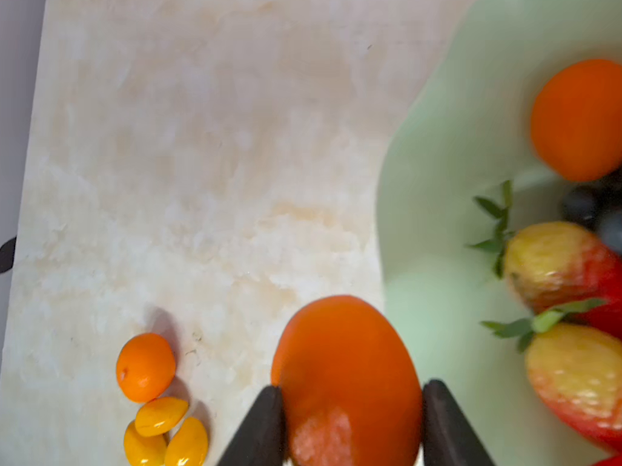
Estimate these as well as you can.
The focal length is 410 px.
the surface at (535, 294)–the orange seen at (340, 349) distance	0.091 m
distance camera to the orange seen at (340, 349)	0.095 m
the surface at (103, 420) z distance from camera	0.394 m
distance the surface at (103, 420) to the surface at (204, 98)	0.274 m
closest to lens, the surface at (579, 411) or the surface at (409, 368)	the surface at (409, 368)
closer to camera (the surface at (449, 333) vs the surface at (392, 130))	the surface at (449, 333)
